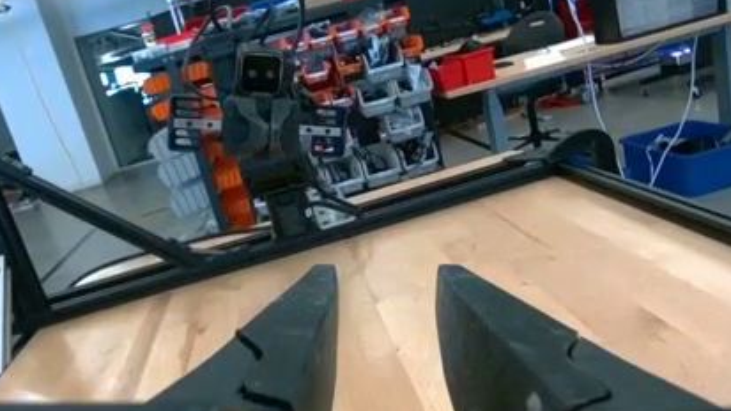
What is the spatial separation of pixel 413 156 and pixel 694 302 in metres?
1.992

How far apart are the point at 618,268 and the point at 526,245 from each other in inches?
4.26

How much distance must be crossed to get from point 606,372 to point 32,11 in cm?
597.5

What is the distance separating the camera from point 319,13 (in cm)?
220.3

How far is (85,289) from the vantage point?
76.9cm

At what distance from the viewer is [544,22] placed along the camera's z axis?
313.8 centimetres

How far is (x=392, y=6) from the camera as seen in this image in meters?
2.236

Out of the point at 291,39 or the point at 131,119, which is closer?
the point at 291,39

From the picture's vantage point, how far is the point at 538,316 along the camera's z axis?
85mm

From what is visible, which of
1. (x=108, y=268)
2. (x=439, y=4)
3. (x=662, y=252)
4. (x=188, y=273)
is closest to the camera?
(x=662, y=252)

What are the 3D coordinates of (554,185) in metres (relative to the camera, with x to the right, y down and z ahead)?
(0.245, -0.027, 0.762)

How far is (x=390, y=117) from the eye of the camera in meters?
2.300

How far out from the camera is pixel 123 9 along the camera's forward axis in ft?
16.510

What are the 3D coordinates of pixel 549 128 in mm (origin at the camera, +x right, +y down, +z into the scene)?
(1148, -485, 3664)

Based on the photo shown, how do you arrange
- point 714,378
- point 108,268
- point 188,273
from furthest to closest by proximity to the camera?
point 108,268
point 188,273
point 714,378

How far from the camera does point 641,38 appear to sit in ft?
7.831

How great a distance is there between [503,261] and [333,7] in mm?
1801

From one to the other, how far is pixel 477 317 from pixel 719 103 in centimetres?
328.6

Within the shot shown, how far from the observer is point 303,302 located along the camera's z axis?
0.087 metres

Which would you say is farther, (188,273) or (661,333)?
(188,273)

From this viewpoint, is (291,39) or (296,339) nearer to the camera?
(296,339)

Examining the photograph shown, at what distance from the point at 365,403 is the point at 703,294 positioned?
10.68 inches

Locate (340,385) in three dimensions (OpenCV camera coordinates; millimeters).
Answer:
(-20, 141, 456)
